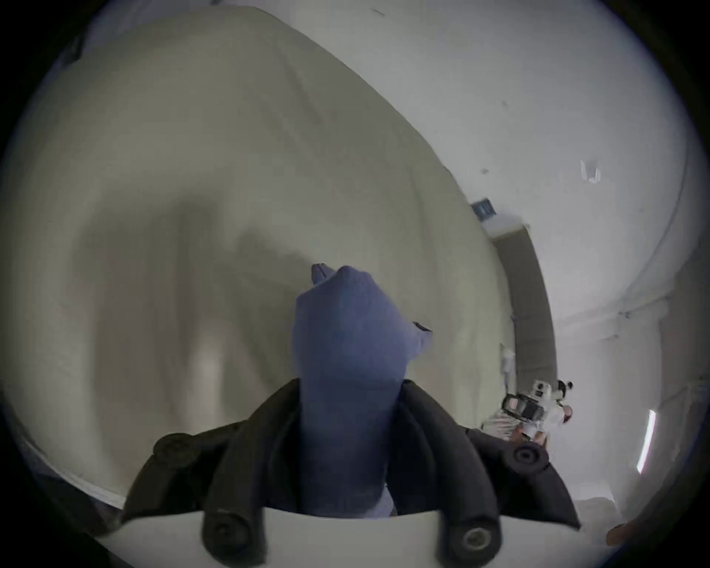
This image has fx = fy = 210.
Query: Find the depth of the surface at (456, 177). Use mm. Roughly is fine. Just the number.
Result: 1014
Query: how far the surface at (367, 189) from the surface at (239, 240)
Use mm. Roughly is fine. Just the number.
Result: 210
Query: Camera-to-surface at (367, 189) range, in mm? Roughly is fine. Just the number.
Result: 292
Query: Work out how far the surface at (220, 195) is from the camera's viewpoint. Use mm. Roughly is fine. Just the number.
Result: 142
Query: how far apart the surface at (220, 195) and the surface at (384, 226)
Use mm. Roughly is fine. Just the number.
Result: 221
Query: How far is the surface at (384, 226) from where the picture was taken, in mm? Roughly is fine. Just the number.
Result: 298
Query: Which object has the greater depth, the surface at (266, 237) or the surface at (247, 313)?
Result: surface at (266, 237)
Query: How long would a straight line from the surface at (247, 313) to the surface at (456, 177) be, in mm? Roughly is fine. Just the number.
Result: 1265
